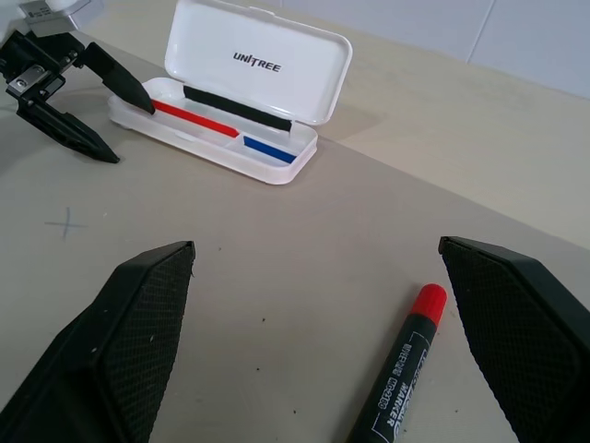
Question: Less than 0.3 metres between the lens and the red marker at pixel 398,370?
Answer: yes

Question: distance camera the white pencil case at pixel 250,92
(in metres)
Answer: Measured from the camera, the white pencil case at pixel 250,92 is 0.383 metres away.

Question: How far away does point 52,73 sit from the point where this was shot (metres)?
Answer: As far as I can tell, point 52,73 is 0.296 metres from the camera.

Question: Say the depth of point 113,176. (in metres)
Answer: The distance between the lens and point 113,176 is 0.310 metres.

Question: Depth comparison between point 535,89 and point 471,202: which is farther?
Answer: Ranking point 535,89 and point 471,202 by depth, the farther comes out as point 535,89.

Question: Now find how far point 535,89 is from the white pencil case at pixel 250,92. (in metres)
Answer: A string stretched from the white pencil case at pixel 250,92 to point 535,89 would measure 0.438 metres.

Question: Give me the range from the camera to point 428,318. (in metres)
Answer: Point 428,318 lies at roughly 0.213 metres from the camera.

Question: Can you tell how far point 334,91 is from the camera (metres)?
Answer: Point 334,91 appears at a camera distance of 0.346 metres.

